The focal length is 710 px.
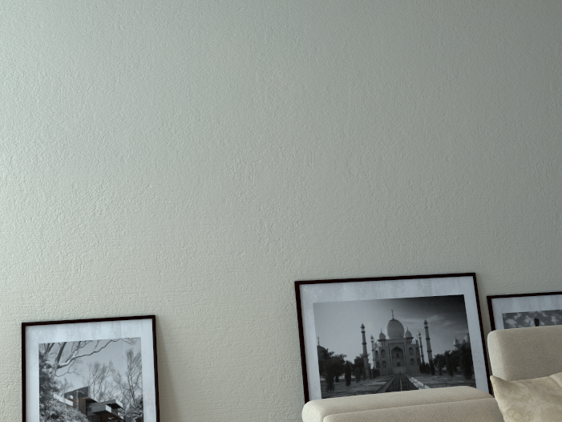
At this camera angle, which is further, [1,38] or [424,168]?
[424,168]

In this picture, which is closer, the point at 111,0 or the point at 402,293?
the point at 111,0

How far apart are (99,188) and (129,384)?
3.54ft

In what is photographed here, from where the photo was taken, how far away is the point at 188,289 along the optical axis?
4.02 m

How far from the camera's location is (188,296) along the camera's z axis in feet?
13.2

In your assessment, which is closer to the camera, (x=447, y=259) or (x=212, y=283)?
(x=212, y=283)

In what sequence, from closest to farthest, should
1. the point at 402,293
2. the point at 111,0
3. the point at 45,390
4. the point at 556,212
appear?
the point at 45,390 → the point at 111,0 → the point at 402,293 → the point at 556,212

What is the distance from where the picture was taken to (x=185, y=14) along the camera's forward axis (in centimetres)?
413

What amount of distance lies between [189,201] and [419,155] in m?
1.47

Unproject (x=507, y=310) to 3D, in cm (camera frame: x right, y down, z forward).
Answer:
(144, 63, 448)

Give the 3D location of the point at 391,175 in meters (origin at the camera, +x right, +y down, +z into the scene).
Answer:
(0.68, -0.22, 4.39)

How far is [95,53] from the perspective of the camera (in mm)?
3989

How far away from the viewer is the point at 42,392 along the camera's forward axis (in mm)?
3713

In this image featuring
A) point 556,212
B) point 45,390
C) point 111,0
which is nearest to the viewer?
point 45,390

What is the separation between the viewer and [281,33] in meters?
4.27

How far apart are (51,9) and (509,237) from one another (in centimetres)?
308

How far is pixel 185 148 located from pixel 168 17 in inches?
30.0

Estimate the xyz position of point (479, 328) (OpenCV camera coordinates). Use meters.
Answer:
(1.23, 0.73, 4.38)

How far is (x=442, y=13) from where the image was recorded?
4.55 meters

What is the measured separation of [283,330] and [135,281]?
2.94ft

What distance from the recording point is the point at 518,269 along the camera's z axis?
15.0ft

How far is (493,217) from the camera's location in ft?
14.9

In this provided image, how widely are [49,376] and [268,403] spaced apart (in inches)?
48.3
